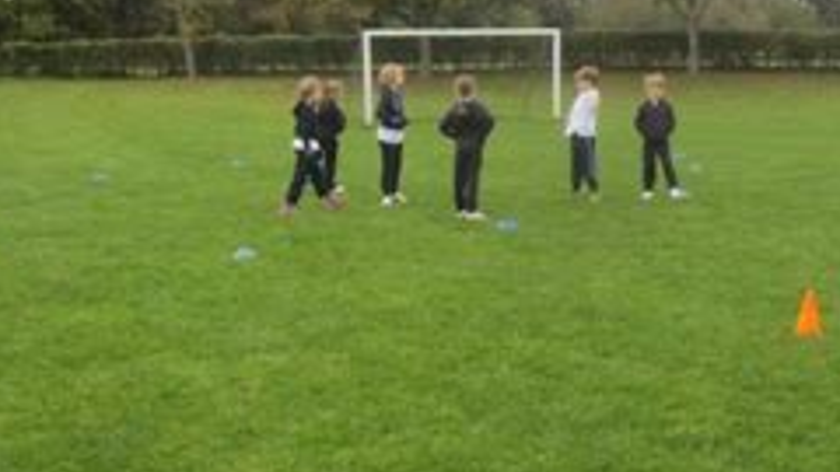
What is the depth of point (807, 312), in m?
7.910
